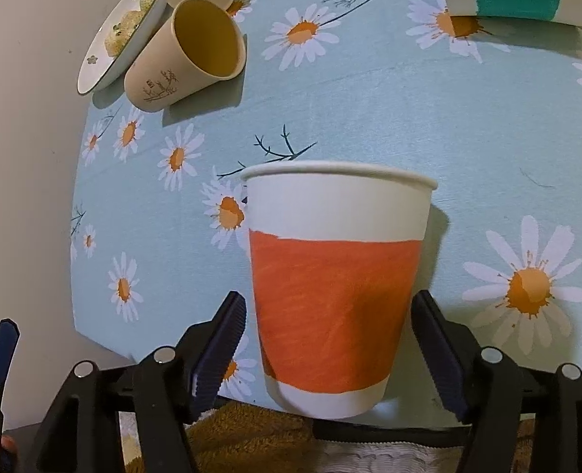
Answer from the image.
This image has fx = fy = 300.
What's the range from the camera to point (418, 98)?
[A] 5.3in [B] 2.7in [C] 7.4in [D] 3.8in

A

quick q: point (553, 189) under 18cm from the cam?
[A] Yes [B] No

A

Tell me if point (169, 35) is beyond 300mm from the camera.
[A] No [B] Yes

A

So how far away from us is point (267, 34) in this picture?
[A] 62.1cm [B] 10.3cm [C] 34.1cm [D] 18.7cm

D

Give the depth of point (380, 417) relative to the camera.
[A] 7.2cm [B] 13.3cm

B

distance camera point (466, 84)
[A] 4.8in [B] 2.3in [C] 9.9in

A

